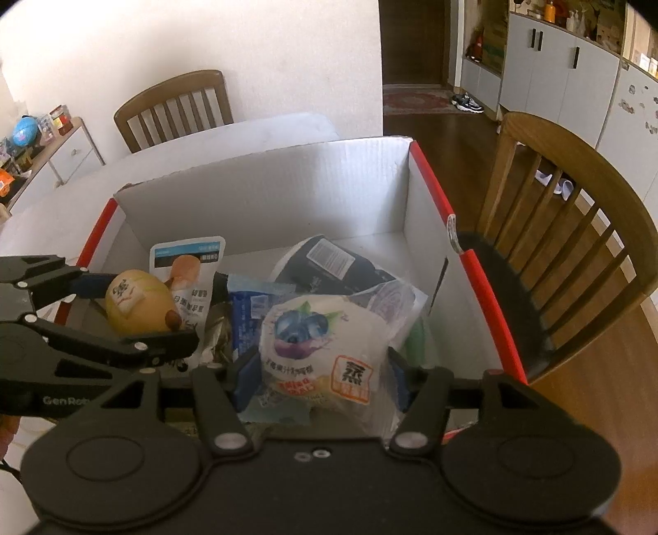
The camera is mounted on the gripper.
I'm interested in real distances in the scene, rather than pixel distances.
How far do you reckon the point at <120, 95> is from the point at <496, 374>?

1427 millimetres

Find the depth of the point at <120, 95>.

877 millimetres

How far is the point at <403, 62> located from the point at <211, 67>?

2094 millimetres

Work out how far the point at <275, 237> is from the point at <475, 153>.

1937 millimetres

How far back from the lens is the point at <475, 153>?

1721 millimetres

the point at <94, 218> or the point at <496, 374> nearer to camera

the point at <496, 374>

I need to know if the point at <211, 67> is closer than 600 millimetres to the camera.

no

